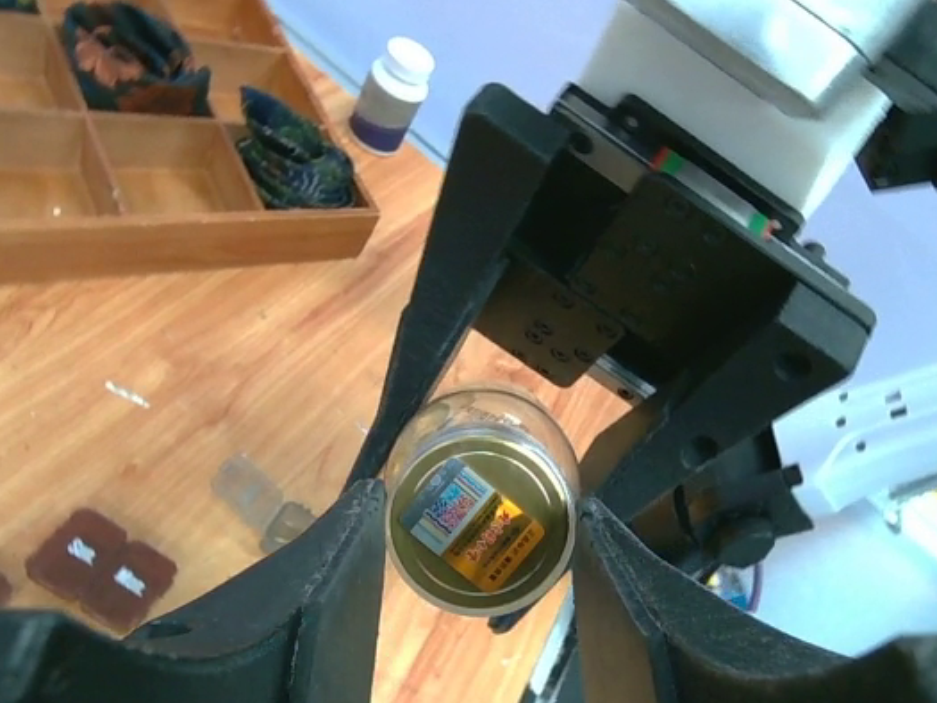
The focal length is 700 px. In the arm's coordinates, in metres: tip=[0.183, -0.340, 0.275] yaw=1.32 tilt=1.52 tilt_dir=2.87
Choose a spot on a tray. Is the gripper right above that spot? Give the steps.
Tray: pixel (29, 186)
Going straight down, the gripper lands at: (482, 506)
Error right in the image ≈ -0.200 m
Error up in the image ≈ 0.294 m
Image right, in the arm's axes = (cos(yaw), sin(yaw)) = (cos(1.32), sin(1.32)) = (0.248, 0.969)
Image up, in the arm's axes = (-sin(yaw), cos(yaw)) = (-0.969, 0.248)
Move = error right × image right + error up × image up = -0.200 × (0.248, 0.969) + 0.294 × (-0.969, 0.248) = (-0.334, -0.121) m
Goal = tip + move = (0.183, -0.340) + (-0.334, -0.121) = (-0.151, -0.461) m
Distance to move = √((-0.334)² + (-0.121)²) = 0.355 m
Lined up (within 0.02 m)? 0.355 ≥ 0.02, so no
